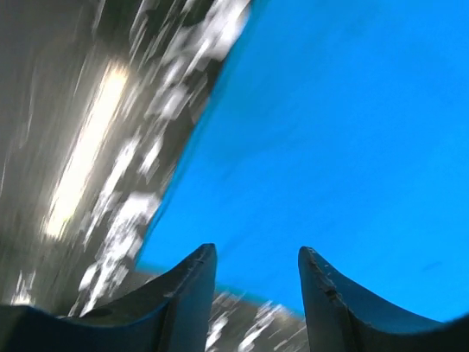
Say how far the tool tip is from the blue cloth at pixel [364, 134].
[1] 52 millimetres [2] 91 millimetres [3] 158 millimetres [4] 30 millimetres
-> [3] 158 millimetres
